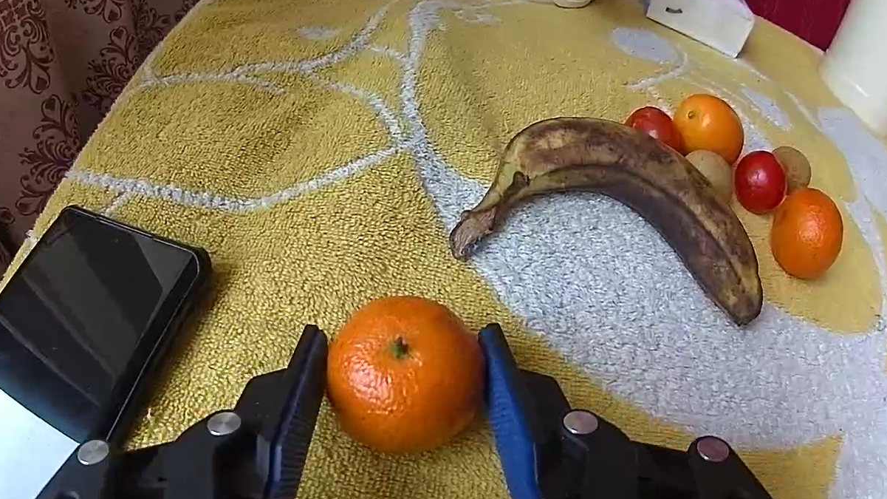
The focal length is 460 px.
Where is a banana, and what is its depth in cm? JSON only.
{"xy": [609, 157], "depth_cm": 16.0}
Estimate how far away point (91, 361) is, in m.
0.10
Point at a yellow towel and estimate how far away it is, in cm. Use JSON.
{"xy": [314, 131], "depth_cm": 18.9}
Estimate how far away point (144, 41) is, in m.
0.53
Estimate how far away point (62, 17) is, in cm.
32.0
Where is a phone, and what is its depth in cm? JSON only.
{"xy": [51, 374], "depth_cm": 9.9}
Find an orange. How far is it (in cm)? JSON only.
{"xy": [404, 361], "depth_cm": 9.6}
